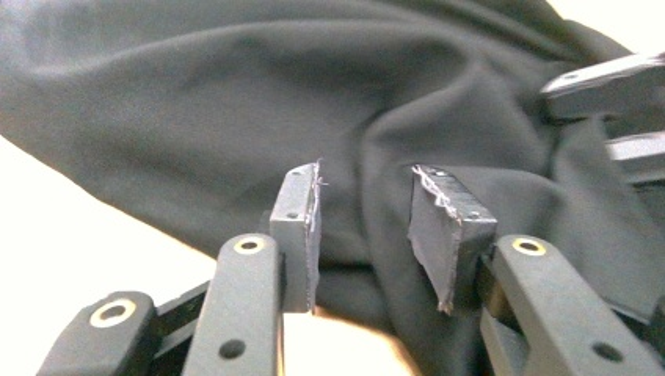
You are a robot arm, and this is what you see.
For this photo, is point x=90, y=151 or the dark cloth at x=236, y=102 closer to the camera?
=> Point x=90, y=151, by the look of it.
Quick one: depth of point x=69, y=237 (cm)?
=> 12.1 centimeters, roughly.
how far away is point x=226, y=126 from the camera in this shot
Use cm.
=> Maybe 14.2 centimeters.
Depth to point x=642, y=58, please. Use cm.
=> Roughly 13.1 centimeters.
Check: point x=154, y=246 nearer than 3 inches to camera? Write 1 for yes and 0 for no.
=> 0
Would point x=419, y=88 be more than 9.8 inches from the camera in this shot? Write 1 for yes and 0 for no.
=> 0
